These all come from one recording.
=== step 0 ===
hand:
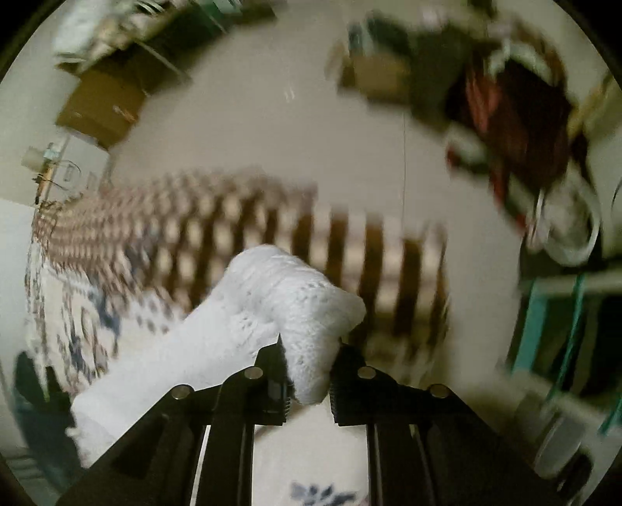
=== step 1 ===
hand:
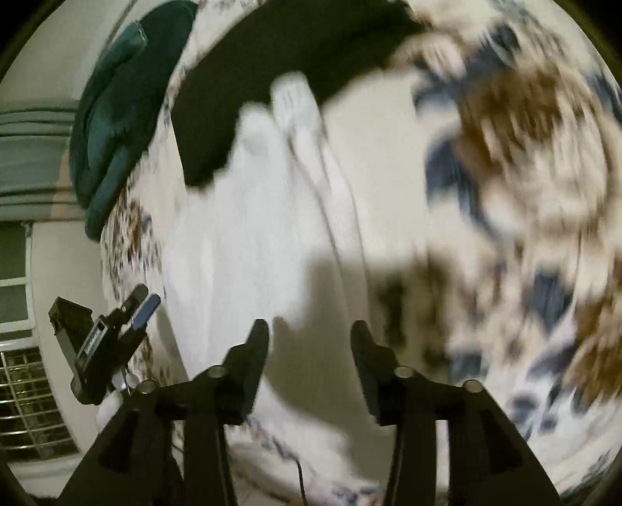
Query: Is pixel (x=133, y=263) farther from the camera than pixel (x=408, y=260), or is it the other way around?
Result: pixel (x=133, y=263)
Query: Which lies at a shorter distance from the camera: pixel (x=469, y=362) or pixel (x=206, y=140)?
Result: pixel (x=469, y=362)
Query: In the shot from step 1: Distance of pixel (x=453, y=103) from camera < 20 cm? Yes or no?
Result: yes
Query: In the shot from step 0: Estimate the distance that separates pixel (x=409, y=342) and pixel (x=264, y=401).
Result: 7.1 cm
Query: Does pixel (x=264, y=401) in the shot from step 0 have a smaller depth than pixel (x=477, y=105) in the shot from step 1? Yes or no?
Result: yes
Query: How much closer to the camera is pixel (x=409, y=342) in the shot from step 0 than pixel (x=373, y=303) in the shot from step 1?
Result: 7.0 cm
